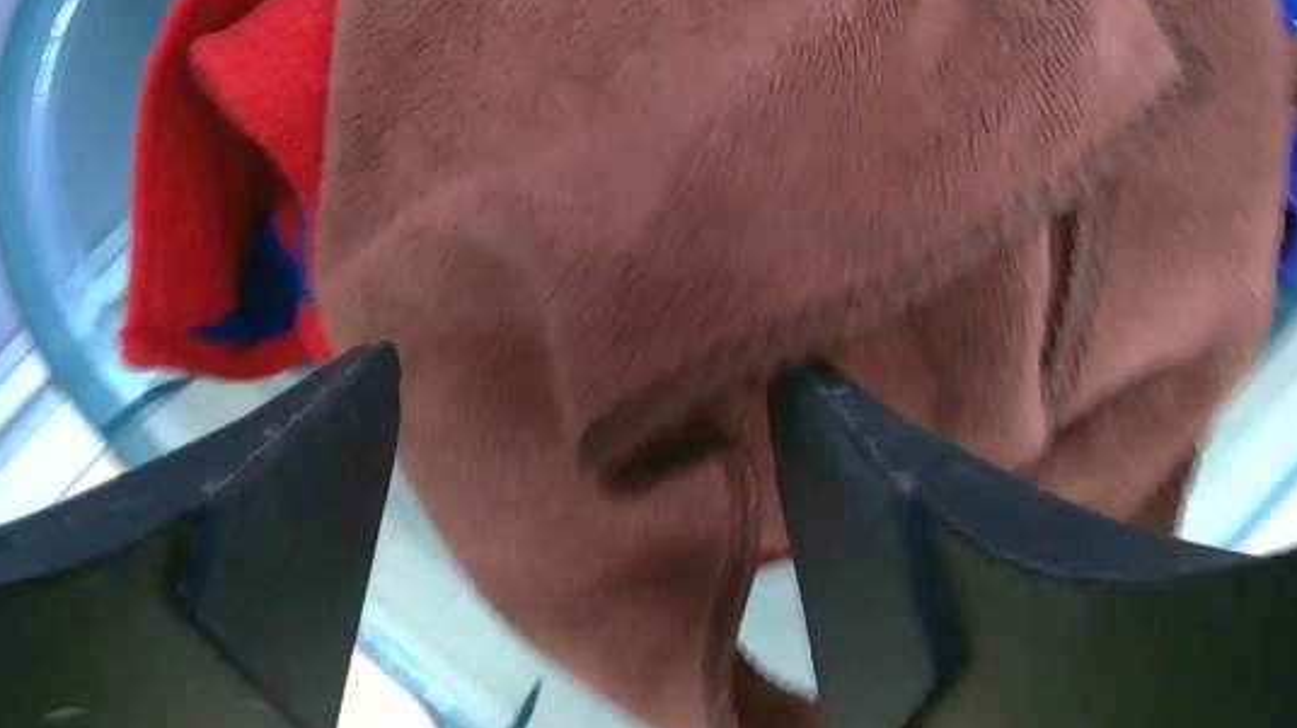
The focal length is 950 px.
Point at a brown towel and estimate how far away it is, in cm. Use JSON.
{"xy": [802, 13], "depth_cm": 14.1}
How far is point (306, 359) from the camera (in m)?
0.209
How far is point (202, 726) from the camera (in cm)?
8.0
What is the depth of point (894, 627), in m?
0.084
